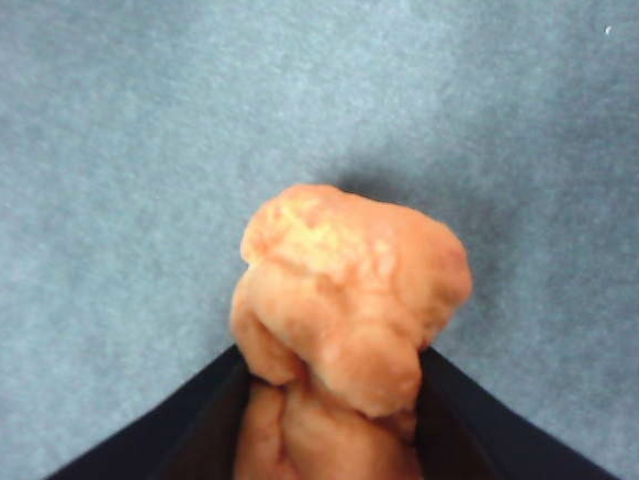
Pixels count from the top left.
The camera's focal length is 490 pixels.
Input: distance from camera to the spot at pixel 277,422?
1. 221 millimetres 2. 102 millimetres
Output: 2. 102 millimetres
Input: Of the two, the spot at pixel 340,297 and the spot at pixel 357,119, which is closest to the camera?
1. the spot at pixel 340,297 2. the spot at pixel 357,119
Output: 1. the spot at pixel 340,297
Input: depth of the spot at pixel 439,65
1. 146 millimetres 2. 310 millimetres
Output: 1. 146 millimetres
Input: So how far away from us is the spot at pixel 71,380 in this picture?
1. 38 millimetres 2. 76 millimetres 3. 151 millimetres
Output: 3. 151 millimetres
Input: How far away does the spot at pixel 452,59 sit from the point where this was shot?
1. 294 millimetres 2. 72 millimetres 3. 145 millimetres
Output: 3. 145 millimetres
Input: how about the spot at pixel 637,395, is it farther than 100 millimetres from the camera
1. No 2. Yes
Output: 2. Yes
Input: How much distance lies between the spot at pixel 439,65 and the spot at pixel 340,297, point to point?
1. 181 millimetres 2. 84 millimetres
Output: 2. 84 millimetres
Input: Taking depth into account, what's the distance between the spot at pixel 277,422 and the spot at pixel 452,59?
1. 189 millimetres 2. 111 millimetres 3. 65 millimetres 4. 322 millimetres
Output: 2. 111 millimetres
